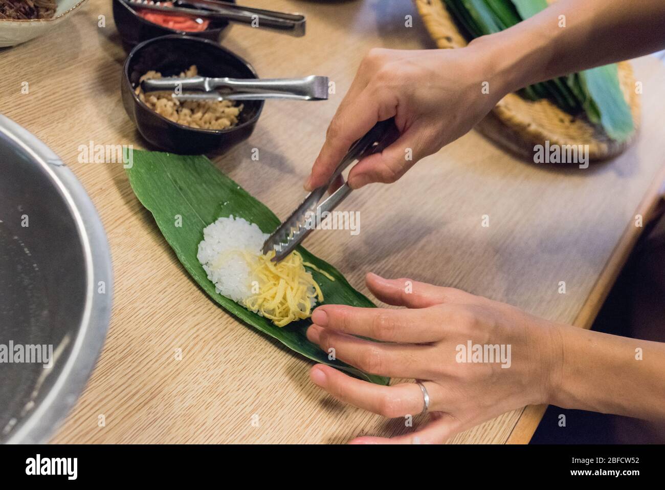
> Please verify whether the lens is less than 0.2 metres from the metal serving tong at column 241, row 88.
no
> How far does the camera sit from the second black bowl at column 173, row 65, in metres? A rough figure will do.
0.53
